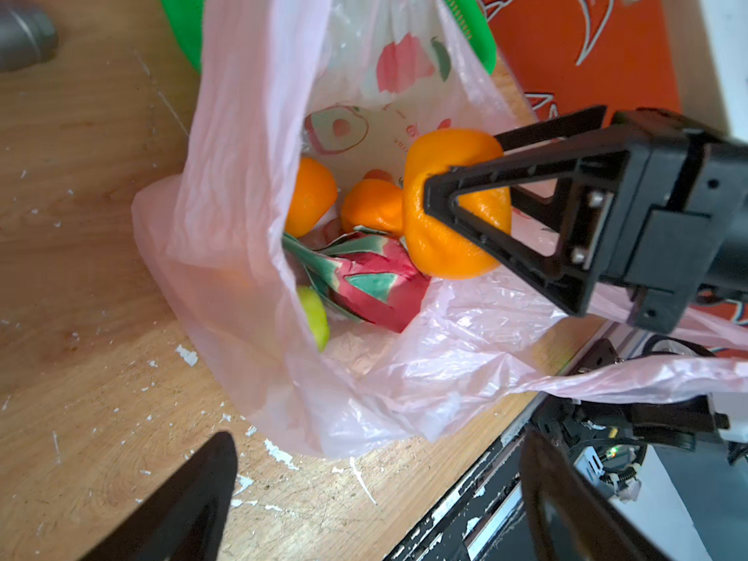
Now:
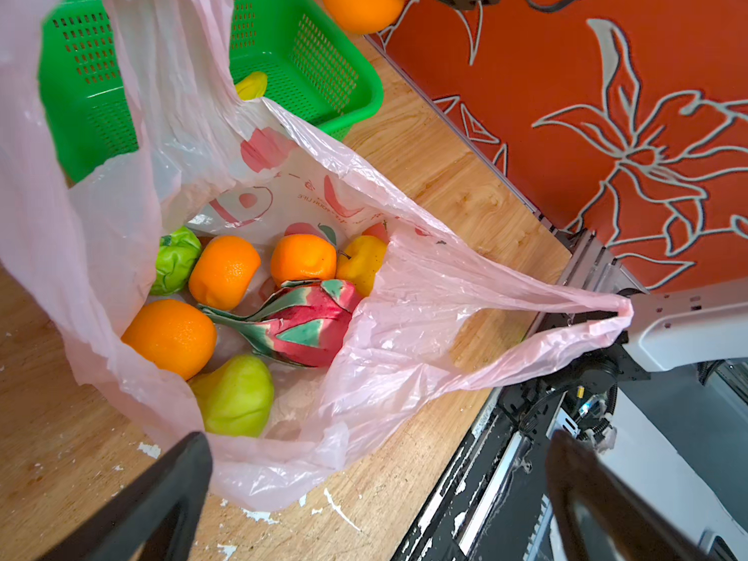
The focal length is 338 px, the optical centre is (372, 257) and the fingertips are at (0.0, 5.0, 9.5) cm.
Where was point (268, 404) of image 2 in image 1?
[323, 344]
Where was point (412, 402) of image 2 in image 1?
[490, 390]
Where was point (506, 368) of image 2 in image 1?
[607, 384]
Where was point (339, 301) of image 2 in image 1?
[413, 262]
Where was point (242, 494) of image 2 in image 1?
[322, 430]
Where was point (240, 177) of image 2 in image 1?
[365, 90]
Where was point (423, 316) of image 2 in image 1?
[513, 302]
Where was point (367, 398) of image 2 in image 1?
[441, 370]
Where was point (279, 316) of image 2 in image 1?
[352, 258]
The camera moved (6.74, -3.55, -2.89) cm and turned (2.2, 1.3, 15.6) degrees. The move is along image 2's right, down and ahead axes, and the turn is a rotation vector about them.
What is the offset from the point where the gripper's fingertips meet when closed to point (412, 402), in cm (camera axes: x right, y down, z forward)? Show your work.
Same point in image 1: (490, 390)
Lens distortion: small
Without the rotation = (490, 390) rotated by (-2.2, -1.3, -15.6) degrees = (516, 368)
Shift in x = 516 - 412 = 104 px
Pixels from centre = 516 - 372 = 144 px
Depth = (focal length × move right - pixels from centre × move ahead) / shift = (338 × 6.74 - 144 × (-2.89)) / 104 = (2278.12 - (-416.16)) / 104 = 2694.28 / 104 = 25.9 cm
Right of the camera ≈ 3.0 cm
Down from the camera ≈ 10.5 cm
From the fingertips = (right, down, depth) - fingertips = (3.0, 10.5, 25.9) - (0.0, 5.0, 9.5) = (3.0, 5.5, 16.4) cm
Is that point where the fingertips would close? no
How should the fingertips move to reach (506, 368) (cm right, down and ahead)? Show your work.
Same point in image 1: (607, 384)
Lens distortion: small
Without the rotation = (607, 384) rotated by (-2.2, -1.3, -15.6) degrees = (625, 330)
Shift in x = 625 - 506 = 119 px
Pixels from centre = 625 - 372 = 253 px
Depth = (focal length × move right - pixels from centre × move ahead) / shift = (338 × 6.74 - 253 × (-2.89)) / 119 = (2278.12 - (-731.17)) / 119 = 3009.29 / 119 = 25.3 cm
Right of the camera ≈ 10.0 cm
Down from the camera ≈ 7.8 cm
From the fingertips = (right, down, depth) - fingertips = (10.0, 7.8, 25.3) - (0.0, 5.0, 9.5) = (10.0, 2.8, 15.8) cm
Is that point where the fingertips would close? no
